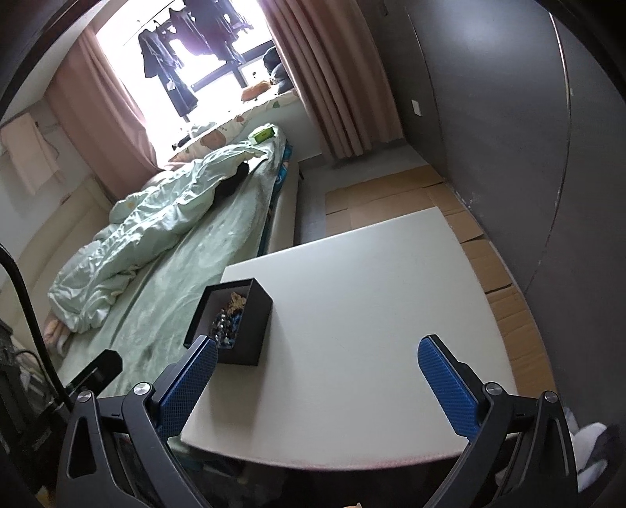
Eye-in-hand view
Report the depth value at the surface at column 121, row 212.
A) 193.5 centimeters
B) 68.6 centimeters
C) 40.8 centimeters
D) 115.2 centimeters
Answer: D
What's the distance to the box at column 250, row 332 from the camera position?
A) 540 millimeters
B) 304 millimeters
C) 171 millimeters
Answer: B
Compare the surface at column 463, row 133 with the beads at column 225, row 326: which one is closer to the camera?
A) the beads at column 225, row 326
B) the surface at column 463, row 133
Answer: A
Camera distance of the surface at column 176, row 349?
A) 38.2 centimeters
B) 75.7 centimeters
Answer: A
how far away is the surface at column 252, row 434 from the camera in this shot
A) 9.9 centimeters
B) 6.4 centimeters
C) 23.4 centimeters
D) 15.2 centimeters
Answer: C
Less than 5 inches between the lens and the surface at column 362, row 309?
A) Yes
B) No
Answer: B
